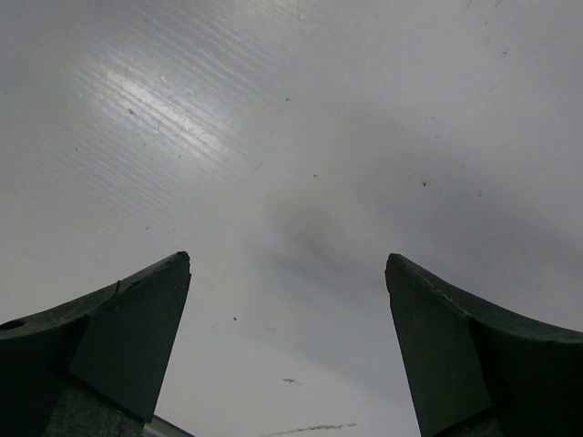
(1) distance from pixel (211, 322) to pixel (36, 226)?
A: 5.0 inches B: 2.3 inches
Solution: A
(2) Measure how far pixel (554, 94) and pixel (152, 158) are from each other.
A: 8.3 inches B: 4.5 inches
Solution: A
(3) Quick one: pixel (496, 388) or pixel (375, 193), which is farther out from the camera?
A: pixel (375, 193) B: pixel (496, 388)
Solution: A
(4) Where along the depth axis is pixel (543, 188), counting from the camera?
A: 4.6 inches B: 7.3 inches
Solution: B
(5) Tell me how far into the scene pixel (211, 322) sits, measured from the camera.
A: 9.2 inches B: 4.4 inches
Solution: A
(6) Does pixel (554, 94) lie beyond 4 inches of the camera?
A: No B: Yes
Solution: B
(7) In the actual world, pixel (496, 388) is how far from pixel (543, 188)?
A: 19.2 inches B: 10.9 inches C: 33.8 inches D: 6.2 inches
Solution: D
